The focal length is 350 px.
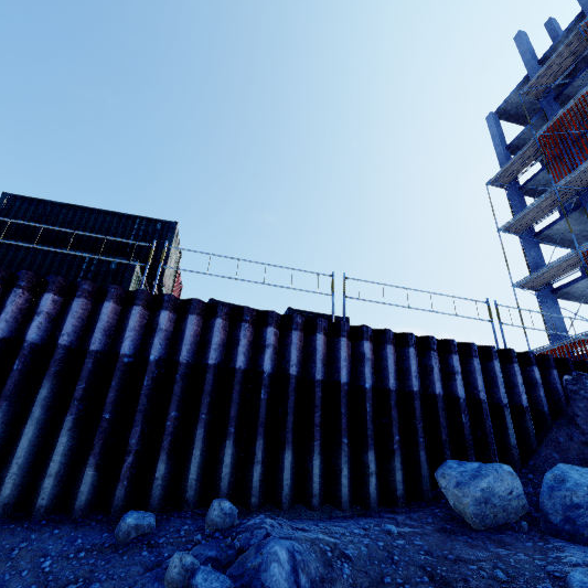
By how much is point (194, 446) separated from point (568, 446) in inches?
267

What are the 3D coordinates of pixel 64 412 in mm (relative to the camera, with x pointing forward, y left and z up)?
(5413, 3615, -1855)

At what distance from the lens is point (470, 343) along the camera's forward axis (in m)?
7.92

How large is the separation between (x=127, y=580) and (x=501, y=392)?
725 cm

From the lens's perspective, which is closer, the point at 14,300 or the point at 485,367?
the point at 14,300

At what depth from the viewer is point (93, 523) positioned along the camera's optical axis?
4796 mm

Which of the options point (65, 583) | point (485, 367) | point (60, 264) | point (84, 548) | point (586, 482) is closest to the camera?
point (65, 583)

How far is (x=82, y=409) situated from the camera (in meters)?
5.49

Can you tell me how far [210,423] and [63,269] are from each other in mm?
7232

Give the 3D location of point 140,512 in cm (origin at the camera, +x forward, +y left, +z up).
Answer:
(494, 218, -308)

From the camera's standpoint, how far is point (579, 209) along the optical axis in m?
20.5

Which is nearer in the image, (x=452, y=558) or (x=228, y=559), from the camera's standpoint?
(x=228, y=559)

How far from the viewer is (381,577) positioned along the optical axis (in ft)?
13.2

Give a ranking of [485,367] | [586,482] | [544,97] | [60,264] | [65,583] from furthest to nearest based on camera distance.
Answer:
1. [544,97]
2. [60,264]
3. [485,367]
4. [586,482]
5. [65,583]

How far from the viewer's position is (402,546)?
4641mm

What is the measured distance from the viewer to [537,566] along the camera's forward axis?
403cm

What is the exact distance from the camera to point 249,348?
21.9 ft

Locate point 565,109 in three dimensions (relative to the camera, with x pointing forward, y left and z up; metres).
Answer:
(19.64, -14.63, 9.98)

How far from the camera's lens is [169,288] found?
13.9 meters

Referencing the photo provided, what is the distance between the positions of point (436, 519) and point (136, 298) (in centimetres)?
612

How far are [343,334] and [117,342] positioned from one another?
4.25 metres

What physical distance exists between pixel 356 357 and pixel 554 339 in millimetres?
18697

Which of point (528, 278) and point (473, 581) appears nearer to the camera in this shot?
point (473, 581)
